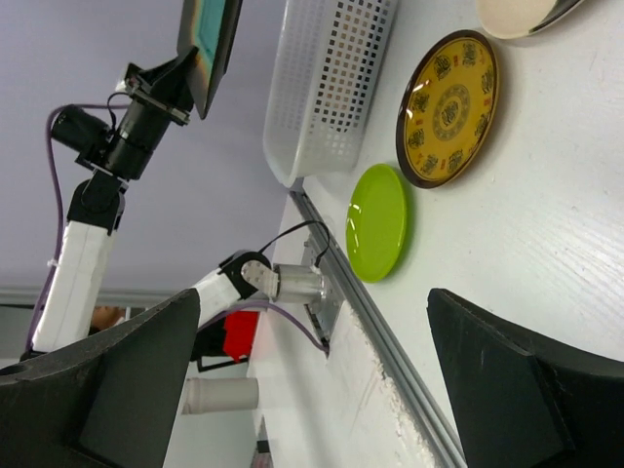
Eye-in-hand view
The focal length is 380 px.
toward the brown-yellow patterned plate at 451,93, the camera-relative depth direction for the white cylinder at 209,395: closer
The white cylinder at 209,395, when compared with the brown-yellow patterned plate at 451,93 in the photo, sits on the left.
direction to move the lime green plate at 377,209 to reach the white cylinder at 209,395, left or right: left
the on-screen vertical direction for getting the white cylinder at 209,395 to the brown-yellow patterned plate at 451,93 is up
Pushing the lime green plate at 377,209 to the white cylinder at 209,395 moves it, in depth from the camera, farther
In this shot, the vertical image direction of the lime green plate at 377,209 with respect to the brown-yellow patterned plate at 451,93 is down.
